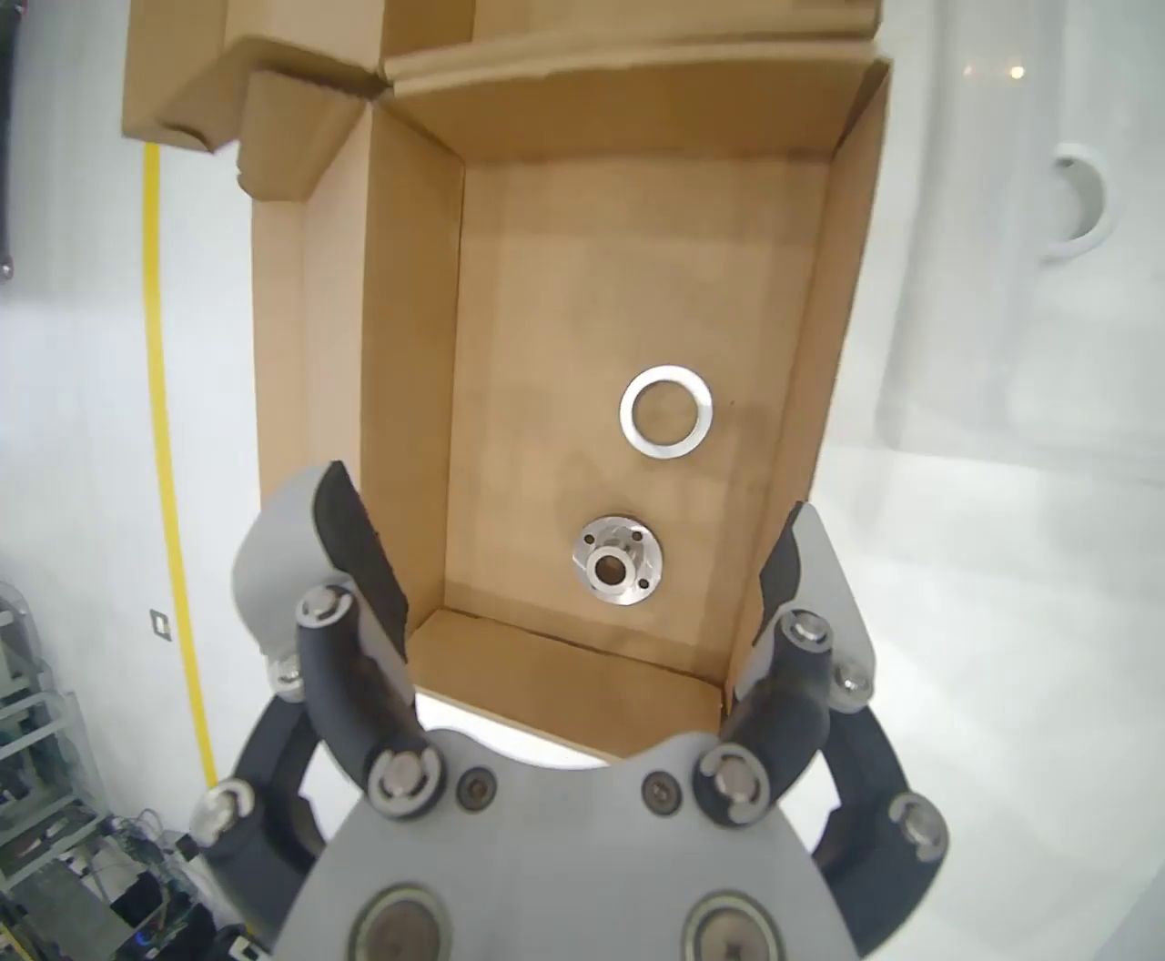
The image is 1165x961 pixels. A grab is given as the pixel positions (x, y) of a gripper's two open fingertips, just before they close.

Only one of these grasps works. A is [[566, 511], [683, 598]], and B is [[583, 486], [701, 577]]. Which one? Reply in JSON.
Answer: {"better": "A", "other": "slips"}

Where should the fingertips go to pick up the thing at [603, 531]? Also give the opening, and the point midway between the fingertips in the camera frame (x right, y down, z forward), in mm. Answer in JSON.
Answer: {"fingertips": [[565, 524], [675, 592]], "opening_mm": 78, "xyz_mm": [31, 44, 268]}

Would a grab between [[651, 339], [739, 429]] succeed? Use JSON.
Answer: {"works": false, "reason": "slips"}

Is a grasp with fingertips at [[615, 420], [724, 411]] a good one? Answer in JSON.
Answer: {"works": true}

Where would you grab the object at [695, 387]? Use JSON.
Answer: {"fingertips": [[651, 349], [684, 472]]}

